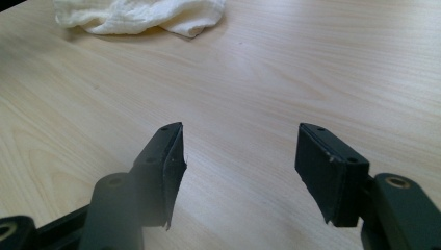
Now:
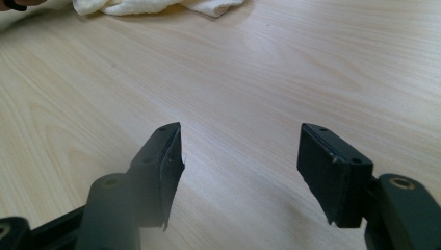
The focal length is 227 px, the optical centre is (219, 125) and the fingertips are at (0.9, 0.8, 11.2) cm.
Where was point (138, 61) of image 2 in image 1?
[119, 82]
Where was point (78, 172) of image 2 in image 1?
[61, 192]
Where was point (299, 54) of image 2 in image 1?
[268, 69]
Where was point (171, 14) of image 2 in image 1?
[150, 35]
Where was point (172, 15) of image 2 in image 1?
[150, 36]
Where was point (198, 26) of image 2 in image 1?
[175, 46]
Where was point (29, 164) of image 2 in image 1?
[11, 187]
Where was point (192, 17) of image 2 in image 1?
[170, 38]
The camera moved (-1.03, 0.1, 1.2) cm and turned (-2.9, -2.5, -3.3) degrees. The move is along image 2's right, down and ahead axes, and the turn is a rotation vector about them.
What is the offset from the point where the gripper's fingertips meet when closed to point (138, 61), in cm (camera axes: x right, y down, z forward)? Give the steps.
In image 1: (119, 82)
Lens distortion: small
Without the rotation = (119, 82) rotated by (2.9, 2.5, 3.3) degrees = (132, 65)
Parallax in x = 132 - 138 = -6 px, too small to triangulate
Estimated depth ≈ 22.4 cm
Right of the camera = (x - centre x) · depth / focal length = (138 - 219) · 22.4 / 227 = -8.0 cm
Down from the camera = (y - centre y) · depth / focal length = (61 - 125) · 22.4 / 227 = -6.3 cm
Offset = (right, down, depth) - fingertips = (-8.0, -6.3, 22.4) - (0.9, 0.8, 11.2) = (-8.9, -7.1, 11.2) cm
Between the fingers? no
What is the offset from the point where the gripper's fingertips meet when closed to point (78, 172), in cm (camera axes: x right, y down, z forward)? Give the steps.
In image 1: (61, 192)
Lens distortion: small
Without the rotation = (61, 192) rotated by (2.9, 2.5, 3.3) degrees = (74, 169)
Parallax in x = 74 - 78 = -4 px, too small to triangulate
Estimated depth ≈ 15.8 cm
Right of the camera = (x - centre x) · depth / focal length = (78 - 219) · 15.8 / 227 = -9.8 cm
Down from the camera = (y - centre y) · depth / focal length = (172 - 125) · 15.8 / 227 = 3.3 cm
Offset = (right, down, depth) - fingertips = (-9.8, 3.3, 15.8) - (0.9, 0.8, 11.2) = (-10.7, 2.5, 4.6) cm
Between the fingers? no
